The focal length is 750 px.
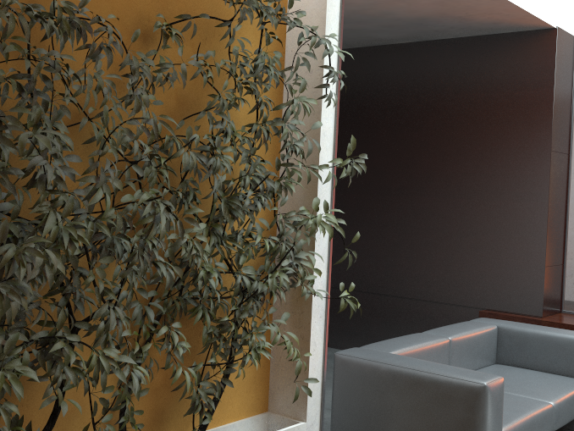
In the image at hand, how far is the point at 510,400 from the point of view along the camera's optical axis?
4.38 meters

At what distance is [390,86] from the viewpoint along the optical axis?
7140mm

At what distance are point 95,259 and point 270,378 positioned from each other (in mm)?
1575

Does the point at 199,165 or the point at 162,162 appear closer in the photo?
the point at 162,162

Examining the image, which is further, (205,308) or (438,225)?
(438,225)

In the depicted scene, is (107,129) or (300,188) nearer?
(107,129)

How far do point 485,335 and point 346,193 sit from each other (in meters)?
2.56

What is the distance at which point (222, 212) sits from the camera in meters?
3.19

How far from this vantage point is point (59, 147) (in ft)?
7.84

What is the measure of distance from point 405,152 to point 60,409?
16.1 feet

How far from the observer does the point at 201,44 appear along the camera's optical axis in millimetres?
3385

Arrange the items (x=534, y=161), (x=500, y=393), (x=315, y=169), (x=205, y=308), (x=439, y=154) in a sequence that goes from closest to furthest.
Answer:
(x=205, y=308) → (x=315, y=169) → (x=500, y=393) → (x=534, y=161) → (x=439, y=154)

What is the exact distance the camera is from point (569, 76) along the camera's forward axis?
21.2ft

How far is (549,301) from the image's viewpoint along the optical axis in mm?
6343

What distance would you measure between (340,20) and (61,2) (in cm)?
157

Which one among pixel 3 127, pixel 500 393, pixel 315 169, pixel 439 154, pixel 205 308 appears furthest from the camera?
pixel 439 154

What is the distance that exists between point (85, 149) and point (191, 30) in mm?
784

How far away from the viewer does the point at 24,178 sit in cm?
250

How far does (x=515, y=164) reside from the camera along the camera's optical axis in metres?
6.38

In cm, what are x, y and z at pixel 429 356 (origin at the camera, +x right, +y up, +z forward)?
(87, -86, 461)

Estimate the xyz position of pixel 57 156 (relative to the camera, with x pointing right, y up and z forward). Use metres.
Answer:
(-0.78, 0.20, 2.55)

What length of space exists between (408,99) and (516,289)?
6.56 ft

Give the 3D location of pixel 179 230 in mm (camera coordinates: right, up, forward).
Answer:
(-379, -54, 2661)
